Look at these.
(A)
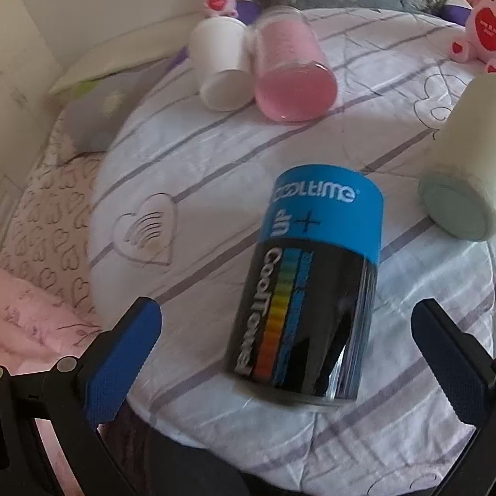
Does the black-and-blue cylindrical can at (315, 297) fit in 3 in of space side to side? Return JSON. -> {"estimate": true}
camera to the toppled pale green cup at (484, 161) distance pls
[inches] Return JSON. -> {"estimate_in": 5.3}
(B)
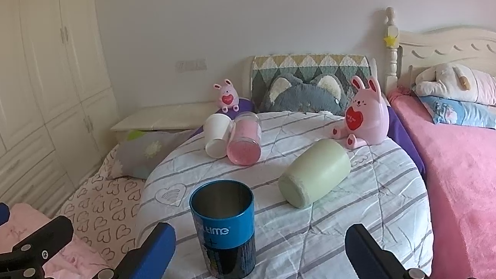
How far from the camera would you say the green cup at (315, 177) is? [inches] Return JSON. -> {"estimate_in": 13.1}
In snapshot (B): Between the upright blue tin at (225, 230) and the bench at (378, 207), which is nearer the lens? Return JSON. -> {"estimate": "upright blue tin"}
